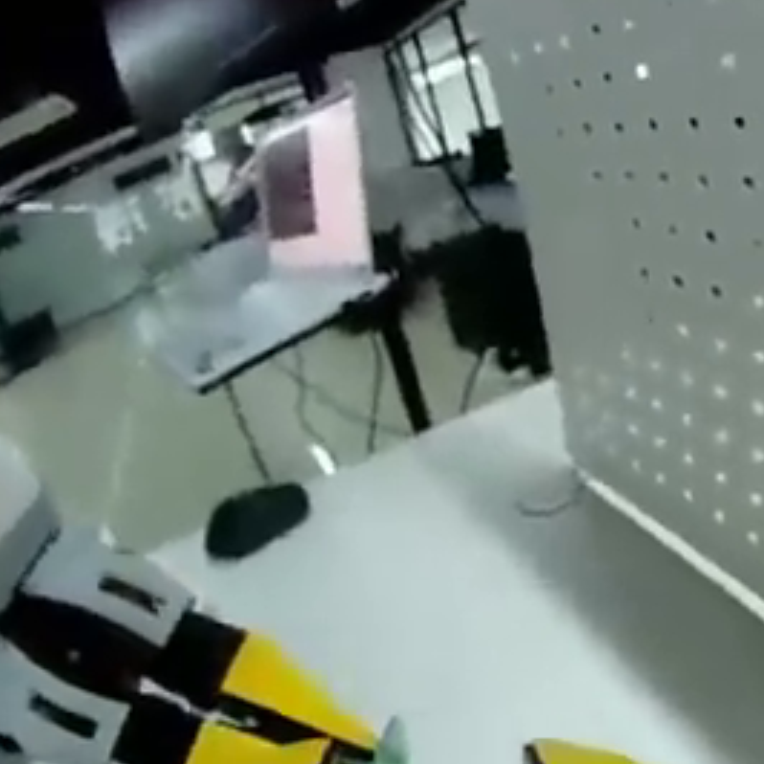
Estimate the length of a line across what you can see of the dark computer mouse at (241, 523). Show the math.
Physical span ≈ 9.7 cm
Edge pixels: (205, 542), (305, 492)
Span in the image = √((305 - 205)² + (542 - 492)²) = 112 px
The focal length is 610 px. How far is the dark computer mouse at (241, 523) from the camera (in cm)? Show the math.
Distance = focal length × physical span / span in the image = 610 × 9.7 / 112 = 52.8 cm
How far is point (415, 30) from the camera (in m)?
4.211
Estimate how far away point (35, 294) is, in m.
4.464
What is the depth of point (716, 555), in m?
0.327
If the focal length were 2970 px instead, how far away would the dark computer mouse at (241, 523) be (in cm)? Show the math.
Distance = focal length × physical span / span in the image = 2970 × 9.7 / 112 = 257.2 cm
